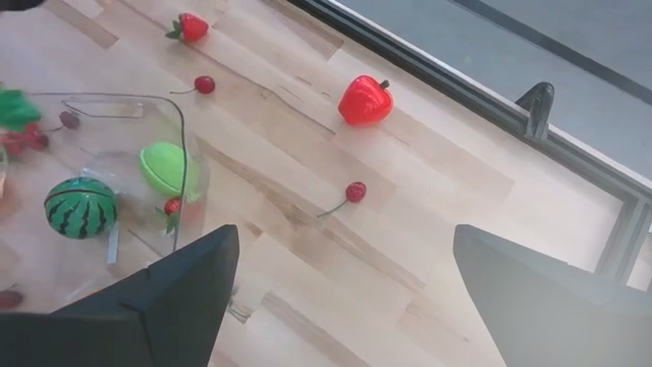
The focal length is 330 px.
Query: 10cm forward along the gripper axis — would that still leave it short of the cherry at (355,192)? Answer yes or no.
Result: yes
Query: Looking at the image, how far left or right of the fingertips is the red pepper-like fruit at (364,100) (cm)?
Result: right: 3.2cm
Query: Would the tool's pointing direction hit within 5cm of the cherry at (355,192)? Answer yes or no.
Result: no
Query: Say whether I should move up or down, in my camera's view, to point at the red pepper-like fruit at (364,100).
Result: up
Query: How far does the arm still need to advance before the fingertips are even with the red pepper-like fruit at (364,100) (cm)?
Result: roughly 28.2cm
